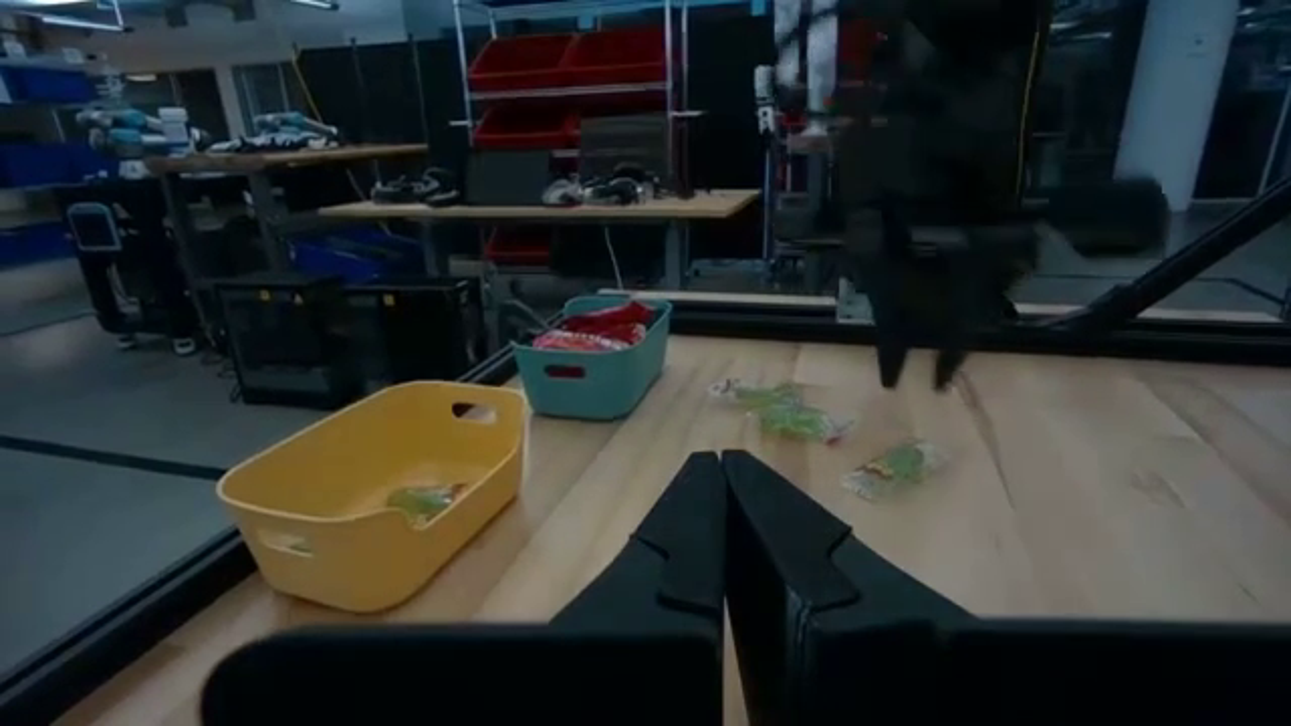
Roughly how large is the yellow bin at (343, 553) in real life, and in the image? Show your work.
True span ≈ 15.4 cm
Opposite edges: (259, 565), (524, 424)
Span in the image = √((524 - 259)² + (565 - 424)²) = 300 px
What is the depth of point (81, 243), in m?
3.314
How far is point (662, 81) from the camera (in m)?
3.276
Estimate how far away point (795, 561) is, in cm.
6.8
